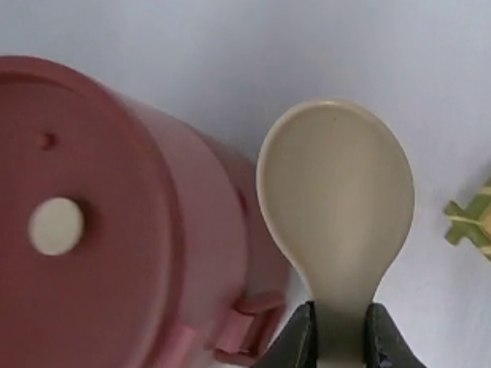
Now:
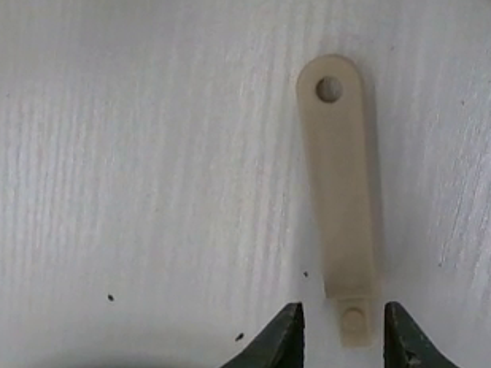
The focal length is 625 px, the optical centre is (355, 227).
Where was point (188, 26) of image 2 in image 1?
[456, 341]
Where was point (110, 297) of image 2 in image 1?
out of view
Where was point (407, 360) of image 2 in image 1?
on the gripper
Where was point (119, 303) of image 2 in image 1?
out of view
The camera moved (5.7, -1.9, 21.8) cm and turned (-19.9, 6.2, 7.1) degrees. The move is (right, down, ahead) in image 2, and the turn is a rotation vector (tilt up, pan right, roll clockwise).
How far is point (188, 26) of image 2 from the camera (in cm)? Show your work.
Same point in image 1: (456, 341)
Lens distortion: small
Without the rotation = (456, 341) rotated by (19.9, -6.2, -7.1) degrees = (387, 113)
Disparity in x = 387 − 188 = 199 px
Pixels from centre = 387 − 355 = 32 px
Depth = (focal length × move right − pixels from centre × move ahead) ÷ disparity = (625 × 5.7 − 32 × 21.8) ÷ 199 = (3562.5 − 697.6) ÷ 199 = 2864.9 ÷ 199 = 14.4 cm
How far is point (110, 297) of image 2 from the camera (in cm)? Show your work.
Same point in image 1: out of view, so can't triangulate
Depth by eye ≈ 16.4 cm
